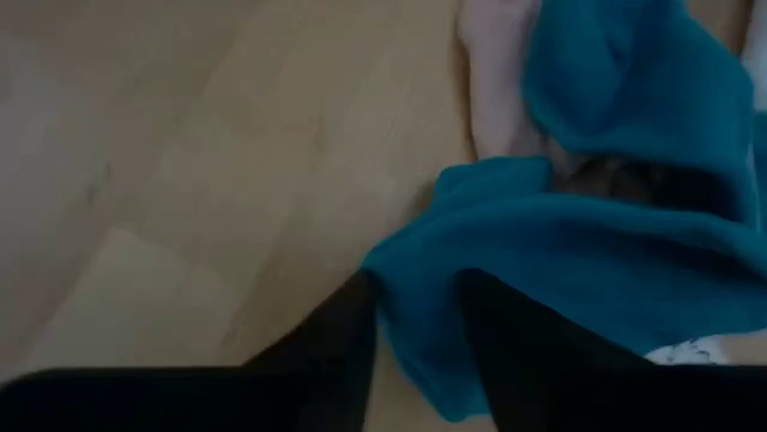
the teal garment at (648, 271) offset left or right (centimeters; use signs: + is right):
+5.8
